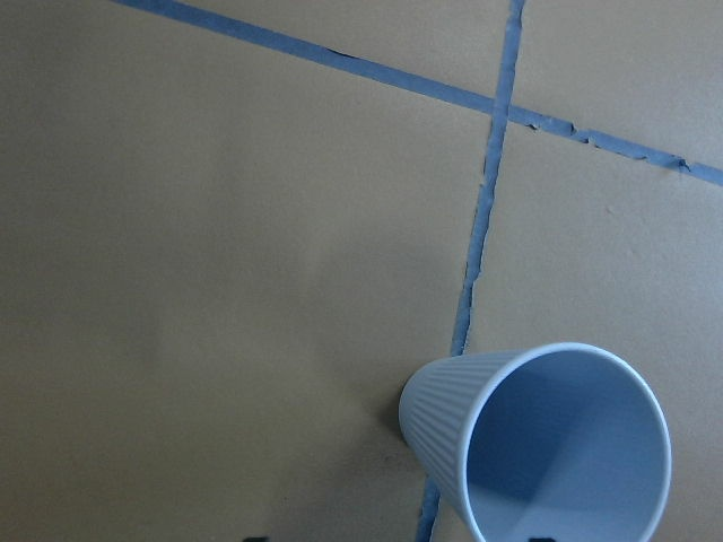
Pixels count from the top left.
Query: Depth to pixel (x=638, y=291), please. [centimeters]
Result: 31.7 centimeters
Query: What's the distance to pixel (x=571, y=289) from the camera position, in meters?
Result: 0.307 meters
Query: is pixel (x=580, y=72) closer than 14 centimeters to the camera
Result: no
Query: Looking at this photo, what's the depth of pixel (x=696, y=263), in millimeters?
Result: 328 millimeters
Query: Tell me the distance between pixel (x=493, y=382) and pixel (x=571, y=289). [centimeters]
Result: 15.4 centimeters
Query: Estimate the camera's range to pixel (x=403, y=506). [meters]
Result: 0.275 meters
